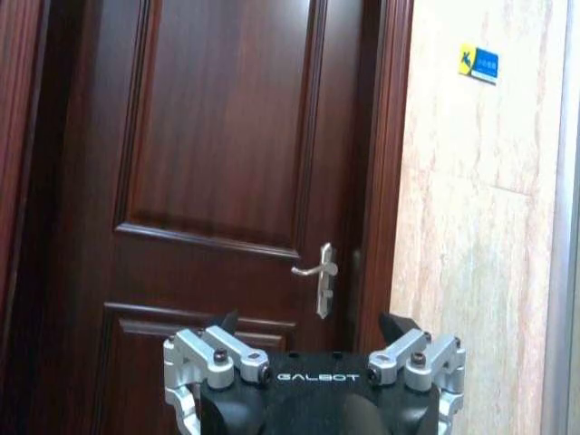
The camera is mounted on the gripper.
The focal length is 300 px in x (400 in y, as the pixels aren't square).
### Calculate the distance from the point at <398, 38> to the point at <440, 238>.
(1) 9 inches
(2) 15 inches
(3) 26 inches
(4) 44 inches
2

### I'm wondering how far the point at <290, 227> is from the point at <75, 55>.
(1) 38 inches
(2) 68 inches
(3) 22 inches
3

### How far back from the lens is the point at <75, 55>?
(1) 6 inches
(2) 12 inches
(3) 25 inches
3

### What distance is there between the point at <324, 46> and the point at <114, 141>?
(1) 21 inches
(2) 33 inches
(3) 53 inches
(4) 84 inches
1

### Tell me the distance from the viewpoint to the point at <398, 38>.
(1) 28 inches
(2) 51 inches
1

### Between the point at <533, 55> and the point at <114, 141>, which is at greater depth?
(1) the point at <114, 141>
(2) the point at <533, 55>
2

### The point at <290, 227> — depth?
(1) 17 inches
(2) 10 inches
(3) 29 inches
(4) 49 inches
3

